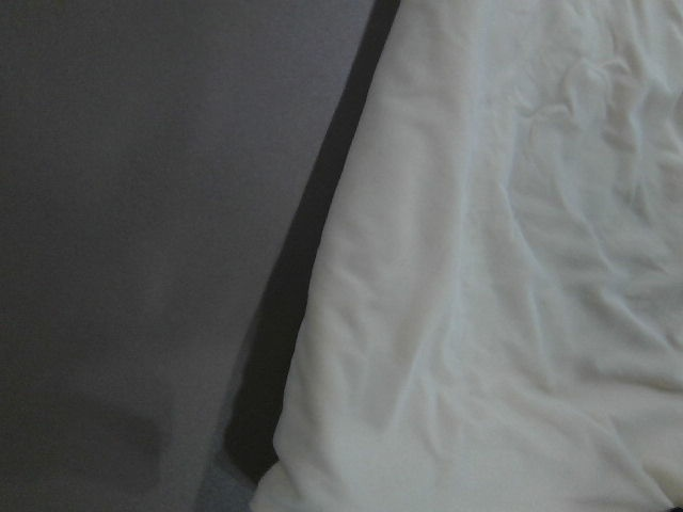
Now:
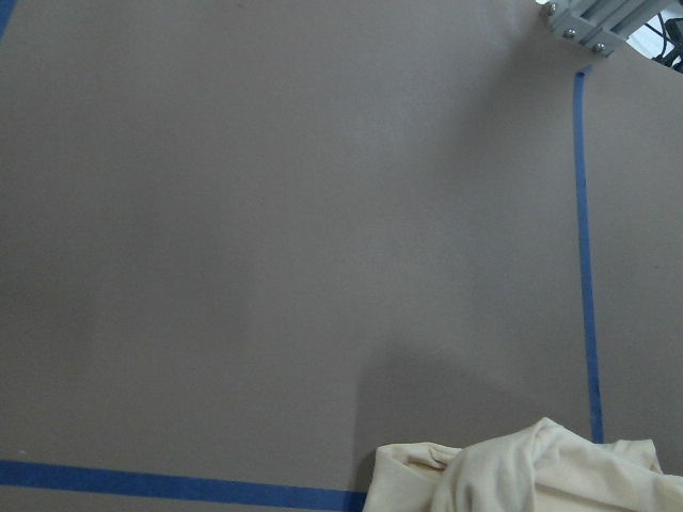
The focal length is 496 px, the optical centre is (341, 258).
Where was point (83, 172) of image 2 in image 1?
out of view
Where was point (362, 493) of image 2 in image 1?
out of view
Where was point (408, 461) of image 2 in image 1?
out of view
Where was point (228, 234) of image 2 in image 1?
out of view
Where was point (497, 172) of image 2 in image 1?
out of view
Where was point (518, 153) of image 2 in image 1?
out of view
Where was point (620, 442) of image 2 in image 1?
out of view
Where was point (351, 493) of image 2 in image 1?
out of view
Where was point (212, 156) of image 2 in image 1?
out of view
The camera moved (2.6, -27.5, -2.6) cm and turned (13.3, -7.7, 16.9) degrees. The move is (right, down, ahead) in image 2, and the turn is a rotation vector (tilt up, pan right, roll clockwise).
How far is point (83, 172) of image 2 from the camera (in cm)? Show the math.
Same point in image 1: out of view, so can't triangulate
Depth ≈ 25.8 cm
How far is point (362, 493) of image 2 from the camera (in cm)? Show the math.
Same point in image 1: out of view, so can't triangulate
Depth ≈ 26.5 cm
